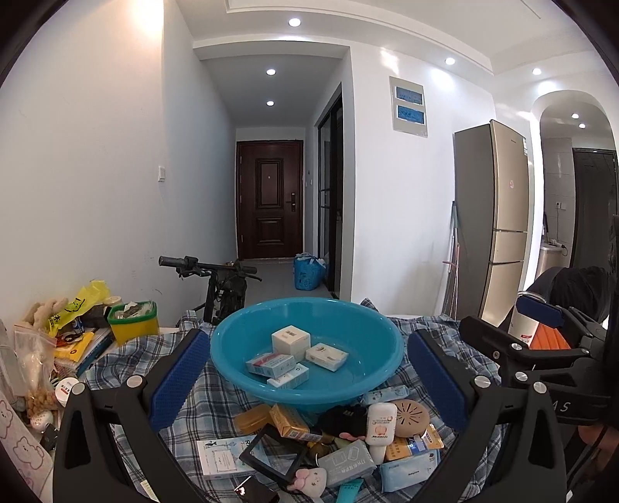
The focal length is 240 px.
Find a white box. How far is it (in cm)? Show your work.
Pixel: (291, 339)
Edges: (272, 333), (306, 349)
Size in pixels = √((306 − 272)² + (349 − 333)²) = 38 px
Real size ≈ 7.8 cm
Distance = focal length × real size / size in pixels = 240 × 7.8 / 38 = 49.3 cm
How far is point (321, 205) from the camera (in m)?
3.125
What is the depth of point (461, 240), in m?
1.688
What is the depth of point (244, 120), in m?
3.311
